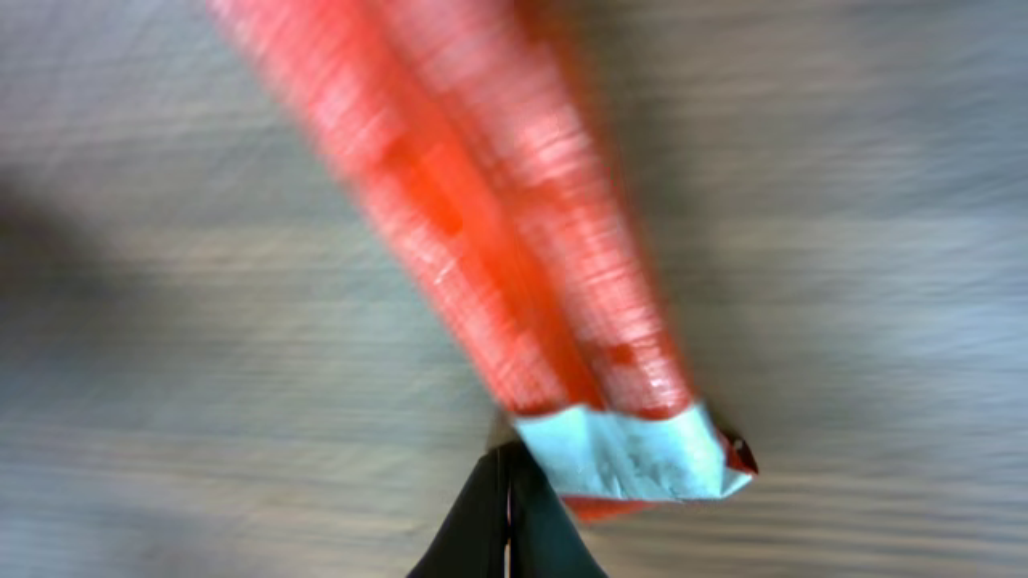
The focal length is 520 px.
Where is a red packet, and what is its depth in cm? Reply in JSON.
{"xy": [429, 87], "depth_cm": 5.8}
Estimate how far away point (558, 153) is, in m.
0.060
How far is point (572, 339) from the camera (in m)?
0.074
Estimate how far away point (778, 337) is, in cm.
7.2
